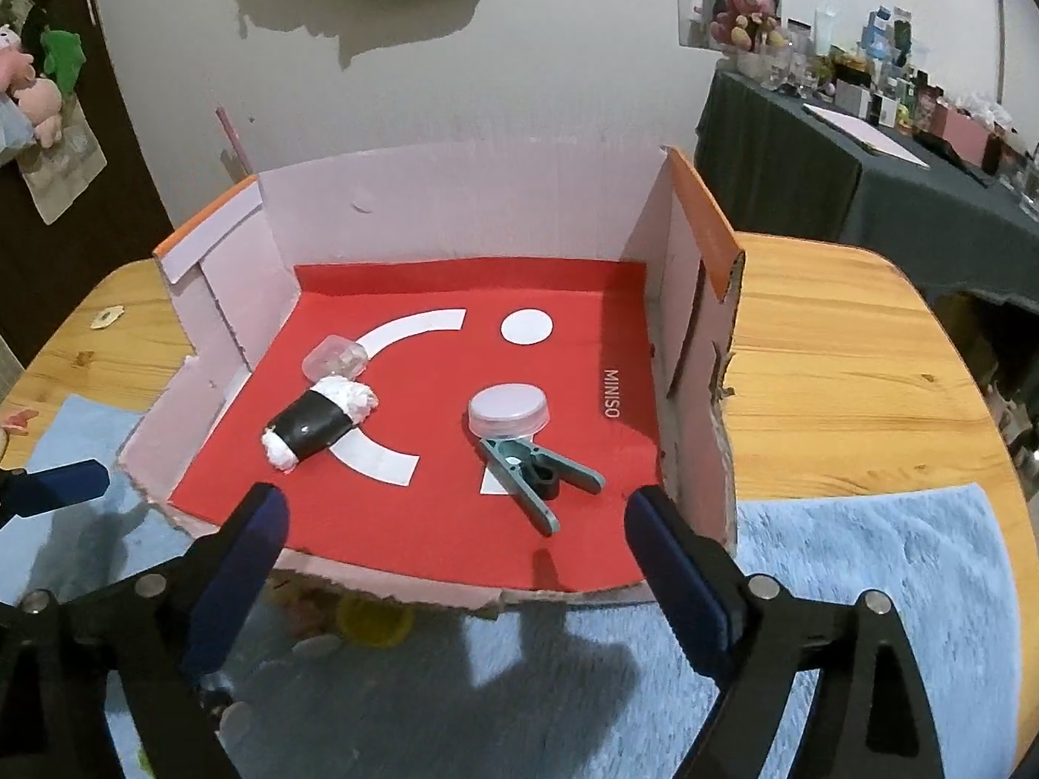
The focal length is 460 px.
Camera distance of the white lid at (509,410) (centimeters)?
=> approximately 21.2 cm
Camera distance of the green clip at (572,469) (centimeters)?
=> approximately 18.9 cm
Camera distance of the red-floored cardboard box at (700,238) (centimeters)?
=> approximately 16.9 cm
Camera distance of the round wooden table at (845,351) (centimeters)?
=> approximately 23.1 cm
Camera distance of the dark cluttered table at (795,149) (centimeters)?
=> approximately 54.4 cm
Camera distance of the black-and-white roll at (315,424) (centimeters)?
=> approximately 22.9 cm
